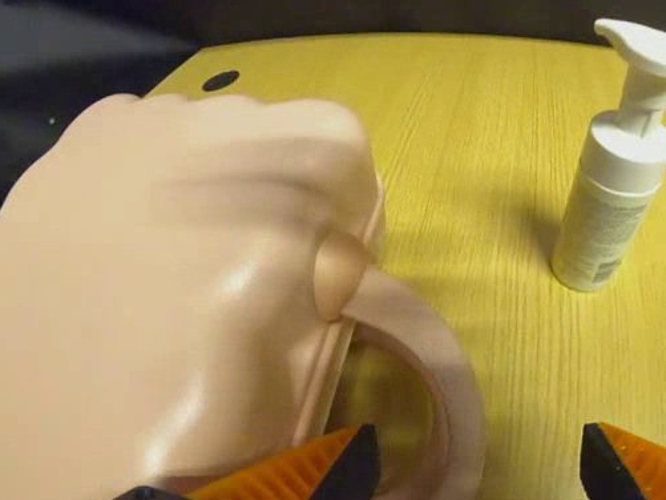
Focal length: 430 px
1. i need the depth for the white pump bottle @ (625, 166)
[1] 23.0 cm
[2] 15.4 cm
[2] 15.4 cm
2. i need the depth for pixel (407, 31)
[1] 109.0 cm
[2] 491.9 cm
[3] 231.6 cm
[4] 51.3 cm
[4] 51.3 cm
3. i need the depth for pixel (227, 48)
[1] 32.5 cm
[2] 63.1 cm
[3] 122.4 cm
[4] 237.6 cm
[2] 63.1 cm
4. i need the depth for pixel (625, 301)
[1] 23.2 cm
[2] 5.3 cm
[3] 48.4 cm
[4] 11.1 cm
[1] 23.2 cm
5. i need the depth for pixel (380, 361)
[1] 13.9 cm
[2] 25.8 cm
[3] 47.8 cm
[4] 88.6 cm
[2] 25.8 cm
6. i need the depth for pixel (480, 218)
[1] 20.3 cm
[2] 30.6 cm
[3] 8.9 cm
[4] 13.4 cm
[2] 30.6 cm
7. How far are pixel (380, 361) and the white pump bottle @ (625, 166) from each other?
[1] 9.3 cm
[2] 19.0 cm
[2] 19.0 cm
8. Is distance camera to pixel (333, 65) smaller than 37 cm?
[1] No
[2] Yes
[1] No
